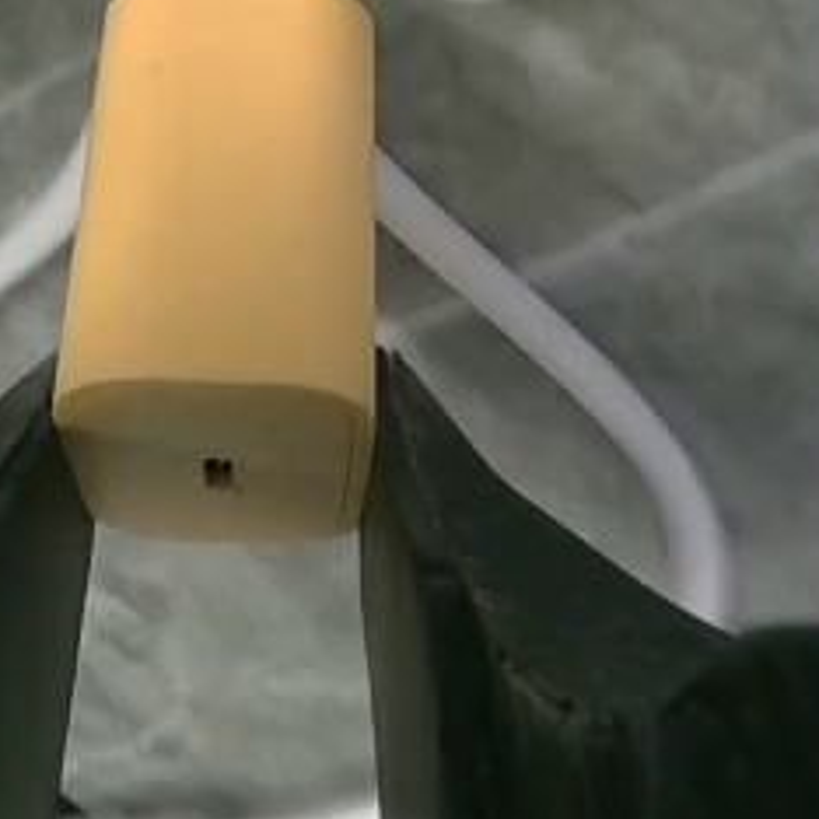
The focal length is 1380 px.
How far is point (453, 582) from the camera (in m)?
0.085
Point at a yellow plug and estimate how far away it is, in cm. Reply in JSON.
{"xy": [215, 386], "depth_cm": 11.5}
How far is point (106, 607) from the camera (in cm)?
22.5
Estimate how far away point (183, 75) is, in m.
0.124
